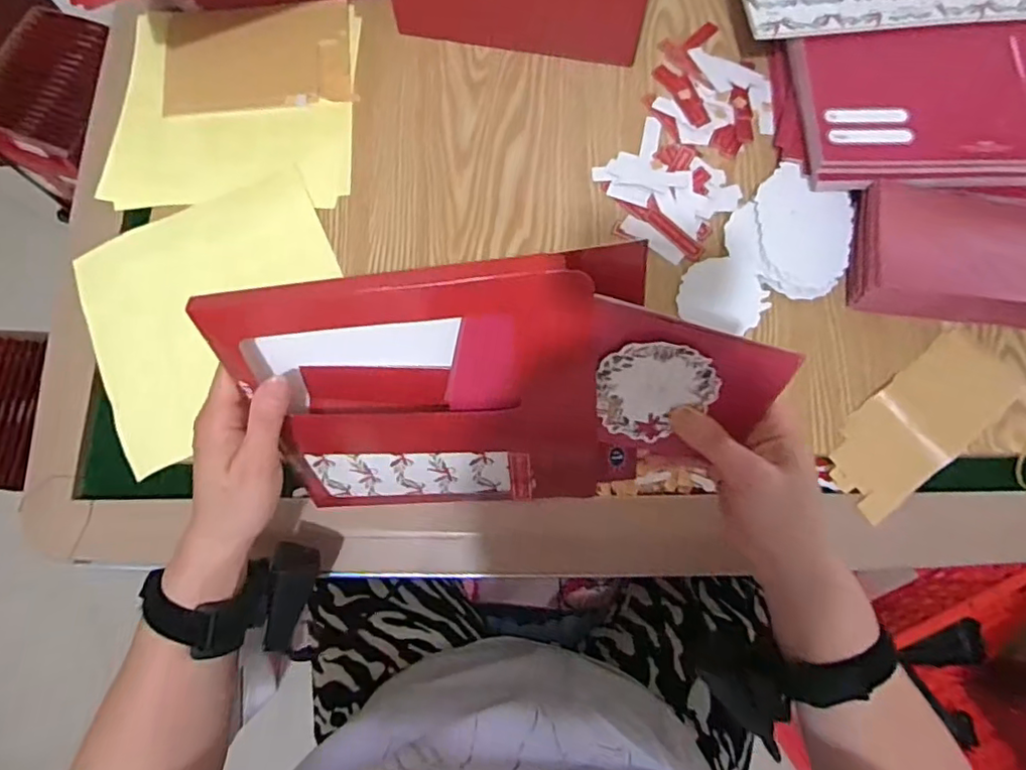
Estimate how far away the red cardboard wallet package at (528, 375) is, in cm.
35.3
